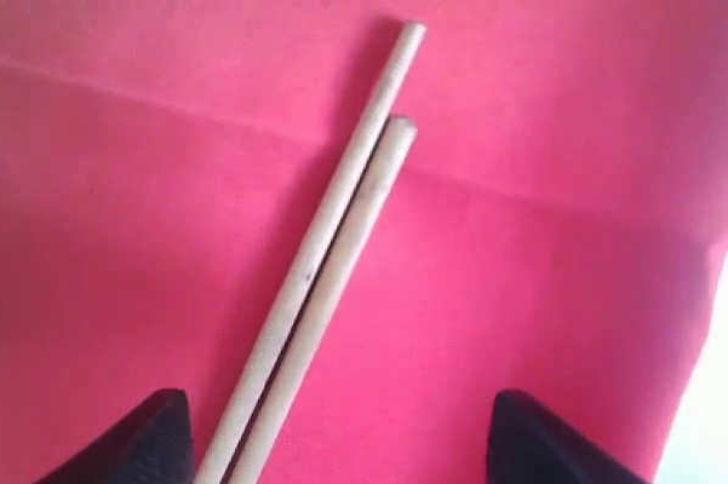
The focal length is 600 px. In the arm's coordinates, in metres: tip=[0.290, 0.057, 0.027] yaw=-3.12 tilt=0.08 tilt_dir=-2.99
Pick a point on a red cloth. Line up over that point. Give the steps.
Red cloth: at (148, 145)
Where the gripper would land: (330, 348)
Offset right in the picture ≈ -0.043 m
Offset up in the picture ≈ 0.051 m
Picture right, in the arm's axes = (cos(yaw), sin(yaw)) = (cos(-3.12), sin(-3.12)) = (-1.000, -0.022)
Picture up, in the arm's axes = (-sin(yaw), cos(yaw)) = (0.022, -1.000)
Move = offset right · picture right + offset up · picture up = -0.043 · (-1.000, -0.022) + 0.051 · (0.022, -1.000) = (0.044, -0.050) m
Target = tip + move = (0.290, 0.057) + (0.044, -0.050) = (0.334, 0.007) m
Distance to move = √(0.044² + (-0.050)²) = 0.067 m
Lined up to begin with (within 0.02 m)? 0.067 ≥ 0.02, so no
